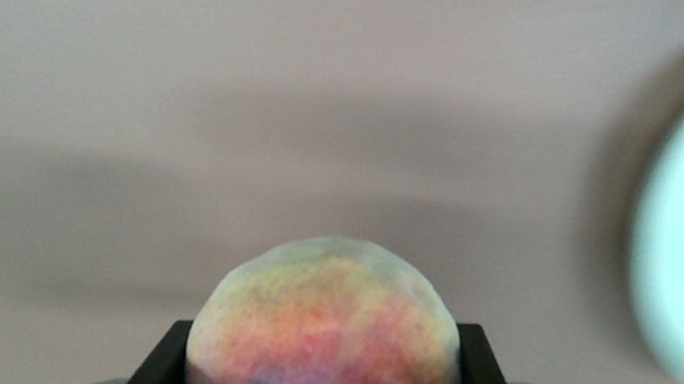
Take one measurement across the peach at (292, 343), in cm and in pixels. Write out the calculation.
Physical span ≈ 6.5 cm
Edges: (189, 336), (457, 355)
Span in pixels = sqrt((457 - 189)^2 + (355 - 336)^2) = 269 px
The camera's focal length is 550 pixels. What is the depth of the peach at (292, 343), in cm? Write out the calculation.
Distance = focal length * physical span / span in pixels = 550 * 6.5 / 269 = 13.3 cm
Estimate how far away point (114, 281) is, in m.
0.272
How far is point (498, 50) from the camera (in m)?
0.280
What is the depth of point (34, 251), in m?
0.263
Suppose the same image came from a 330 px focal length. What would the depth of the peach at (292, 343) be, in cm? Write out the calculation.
Distance = focal length * physical span / span in pixels = 330 * 6.5 / 269 = 8.0 cm
